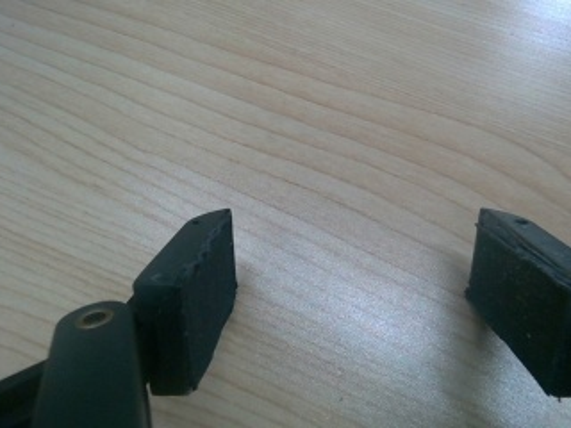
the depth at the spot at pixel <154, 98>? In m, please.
0.150
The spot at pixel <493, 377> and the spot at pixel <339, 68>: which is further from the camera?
spot at pixel <339, 68>
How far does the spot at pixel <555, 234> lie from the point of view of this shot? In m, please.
0.109
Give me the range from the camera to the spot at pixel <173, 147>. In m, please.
0.138
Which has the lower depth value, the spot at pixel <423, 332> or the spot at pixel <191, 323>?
spot at pixel <191, 323>
